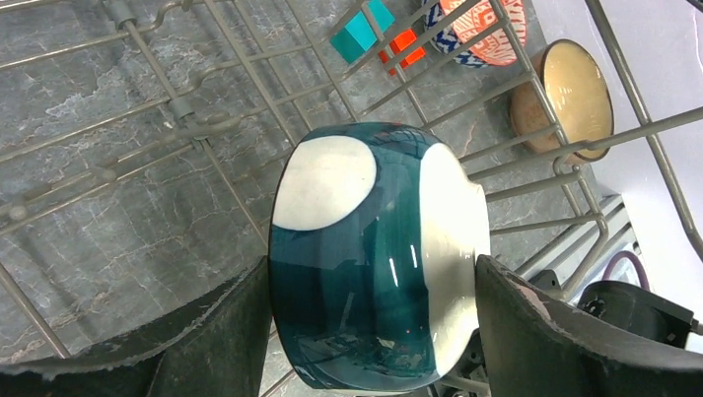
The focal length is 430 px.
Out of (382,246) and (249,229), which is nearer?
(382,246)

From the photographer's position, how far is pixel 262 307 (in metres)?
0.13

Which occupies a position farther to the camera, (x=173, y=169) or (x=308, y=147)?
(x=173, y=169)

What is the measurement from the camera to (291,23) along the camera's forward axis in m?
0.34

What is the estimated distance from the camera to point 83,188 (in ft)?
0.81

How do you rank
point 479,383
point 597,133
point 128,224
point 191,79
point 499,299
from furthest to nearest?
point 597,133 > point 479,383 > point 191,79 > point 128,224 > point 499,299

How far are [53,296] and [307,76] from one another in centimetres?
21.7

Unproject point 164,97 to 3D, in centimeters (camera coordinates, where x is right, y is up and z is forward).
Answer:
(-11.7, 6.4, 27.7)

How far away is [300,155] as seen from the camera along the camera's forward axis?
0.462 feet

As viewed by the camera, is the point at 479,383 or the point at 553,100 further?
the point at 553,100

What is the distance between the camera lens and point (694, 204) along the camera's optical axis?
49.1 centimetres

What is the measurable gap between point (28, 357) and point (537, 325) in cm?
25.0

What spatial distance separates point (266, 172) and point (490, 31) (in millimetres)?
172

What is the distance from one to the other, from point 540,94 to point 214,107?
0.671 ft

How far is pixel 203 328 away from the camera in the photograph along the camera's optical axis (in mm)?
89

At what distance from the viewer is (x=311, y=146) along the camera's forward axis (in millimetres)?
143

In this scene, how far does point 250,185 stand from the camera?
11.71 inches

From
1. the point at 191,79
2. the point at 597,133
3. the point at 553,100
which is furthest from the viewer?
the point at 597,133

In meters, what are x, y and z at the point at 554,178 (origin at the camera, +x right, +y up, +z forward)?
(0.113, 0.011, 0.229)

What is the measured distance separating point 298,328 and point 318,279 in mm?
18

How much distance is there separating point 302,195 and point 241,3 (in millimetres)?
241

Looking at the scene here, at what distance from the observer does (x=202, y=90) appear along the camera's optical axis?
292mm

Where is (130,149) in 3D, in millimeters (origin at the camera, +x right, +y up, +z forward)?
(-131, 29, 264)
